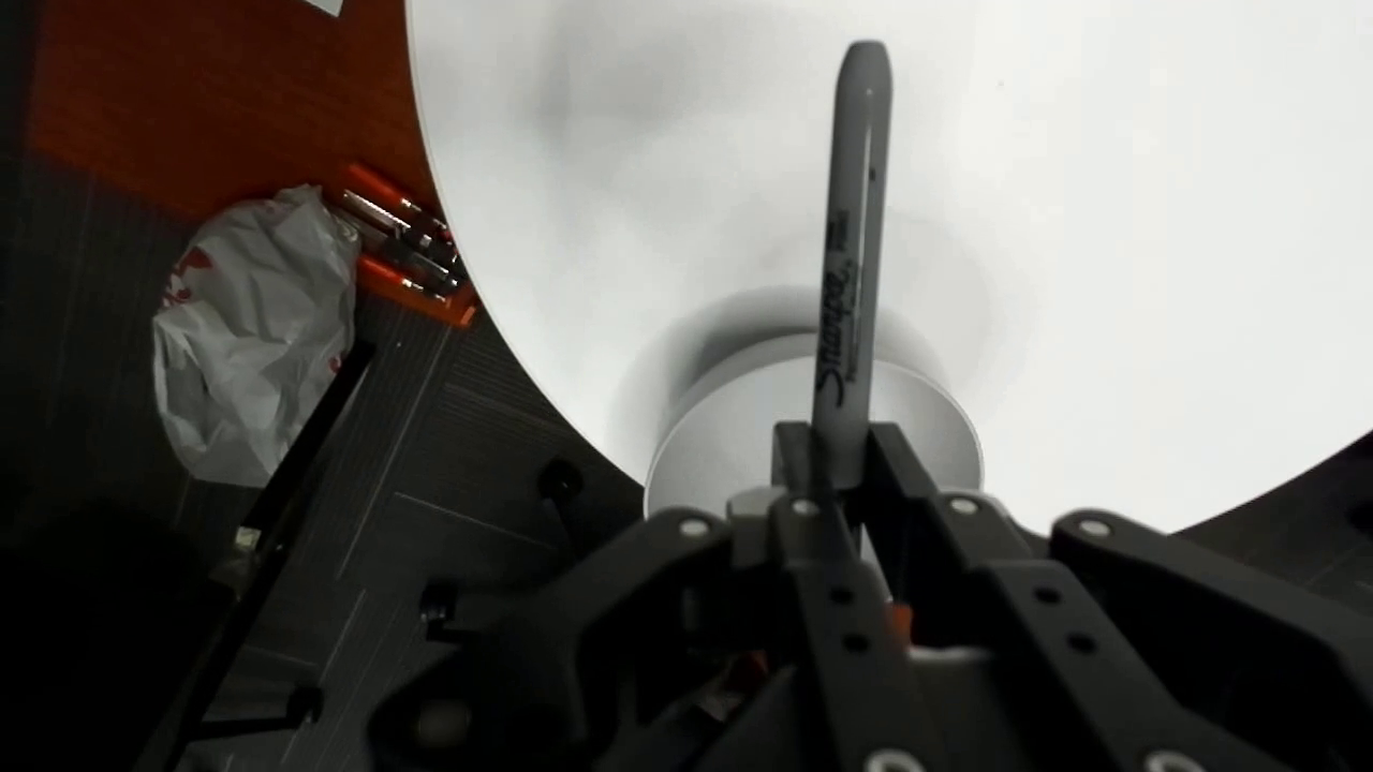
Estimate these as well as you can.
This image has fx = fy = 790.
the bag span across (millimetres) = 240
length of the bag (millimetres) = 365
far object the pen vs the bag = bag
